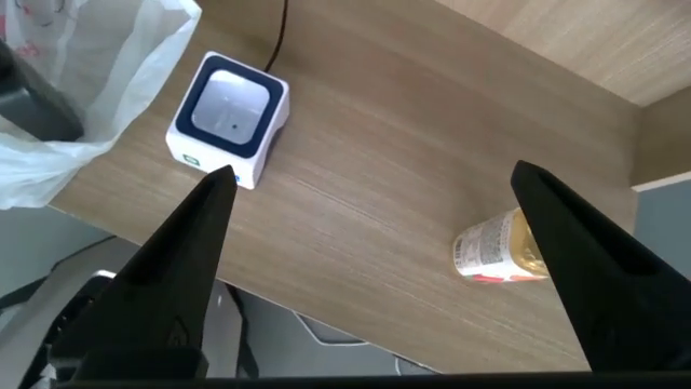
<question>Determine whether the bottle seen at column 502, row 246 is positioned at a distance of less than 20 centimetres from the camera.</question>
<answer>nope</answer>
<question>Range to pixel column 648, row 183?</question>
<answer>about 49.3 centimetres</answer>
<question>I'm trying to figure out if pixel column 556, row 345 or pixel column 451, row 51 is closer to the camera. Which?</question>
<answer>pixel column 556, row 345</answer>
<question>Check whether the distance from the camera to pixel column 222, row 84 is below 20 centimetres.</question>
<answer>nope</answer>
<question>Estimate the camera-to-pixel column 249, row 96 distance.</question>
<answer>about 36.7 centimetres</answer>
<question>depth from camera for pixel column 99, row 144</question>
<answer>about 31.8 centimetres</answer>
